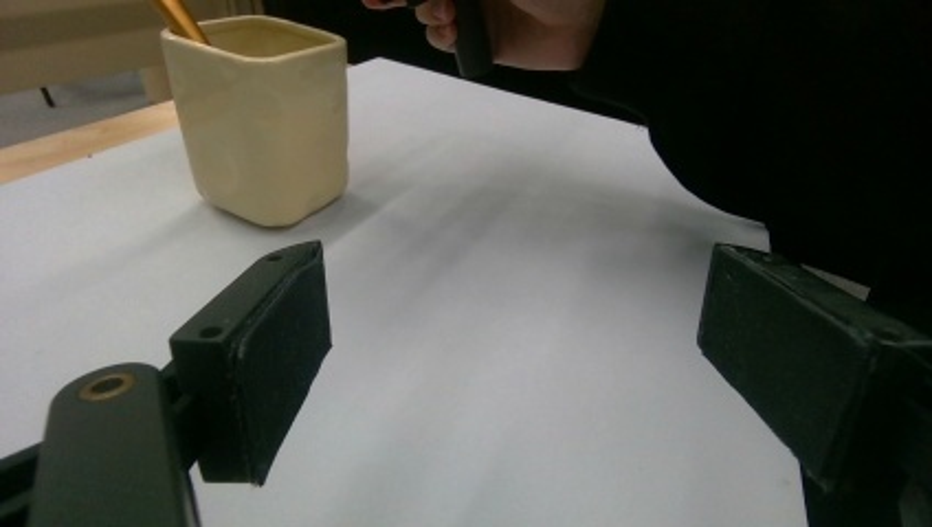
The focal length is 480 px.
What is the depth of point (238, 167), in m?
0.287
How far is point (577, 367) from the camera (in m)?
0.255
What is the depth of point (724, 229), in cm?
38.7
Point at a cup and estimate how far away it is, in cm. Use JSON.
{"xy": [258, 82], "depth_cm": 25.2}
